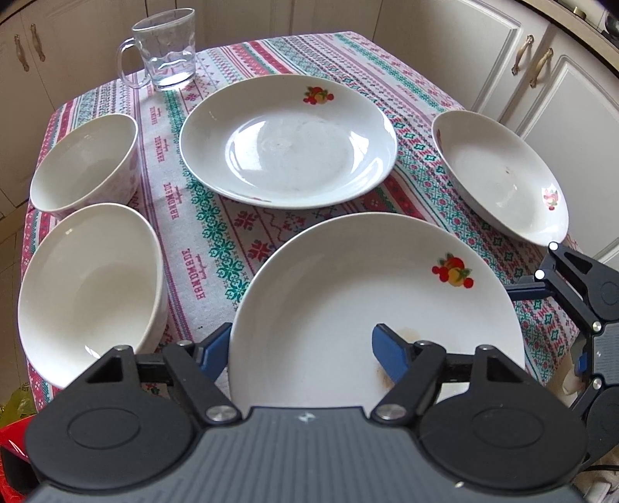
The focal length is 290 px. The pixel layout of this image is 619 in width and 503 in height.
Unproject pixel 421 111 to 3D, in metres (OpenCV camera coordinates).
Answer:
(0.144, -0.186, 0.304)

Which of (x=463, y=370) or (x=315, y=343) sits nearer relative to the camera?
(x=463, y=370)

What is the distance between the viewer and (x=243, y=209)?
214mm

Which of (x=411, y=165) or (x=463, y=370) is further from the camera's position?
(x=411, y=165)

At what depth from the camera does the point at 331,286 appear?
0.555 feet

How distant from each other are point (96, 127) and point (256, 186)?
0.167 metres

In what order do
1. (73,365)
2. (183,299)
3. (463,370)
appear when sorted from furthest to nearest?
(183,299) > (73,365) > (463,370)

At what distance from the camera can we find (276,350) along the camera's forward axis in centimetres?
14.8

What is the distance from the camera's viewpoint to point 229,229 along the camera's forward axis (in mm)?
206

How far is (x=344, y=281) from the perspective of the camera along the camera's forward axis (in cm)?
17.2

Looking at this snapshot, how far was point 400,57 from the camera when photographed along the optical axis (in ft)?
2.816

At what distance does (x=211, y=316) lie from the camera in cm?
17.6

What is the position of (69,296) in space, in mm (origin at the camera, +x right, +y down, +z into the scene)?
(-161, 24, 145)

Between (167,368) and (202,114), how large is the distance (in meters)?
0.225

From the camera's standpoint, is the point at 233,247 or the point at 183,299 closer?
the point at 183,299

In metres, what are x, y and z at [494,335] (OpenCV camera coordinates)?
(0.121, 0.048, 0.153)

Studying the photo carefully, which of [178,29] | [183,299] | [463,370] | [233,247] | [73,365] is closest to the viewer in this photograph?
[463,370]

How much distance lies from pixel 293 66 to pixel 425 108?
0.611ft

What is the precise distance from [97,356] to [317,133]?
259mm

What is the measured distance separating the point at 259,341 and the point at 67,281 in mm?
140

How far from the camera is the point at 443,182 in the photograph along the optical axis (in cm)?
24.9

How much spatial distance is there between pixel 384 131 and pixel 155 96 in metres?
0.280

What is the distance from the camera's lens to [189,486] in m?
0.037
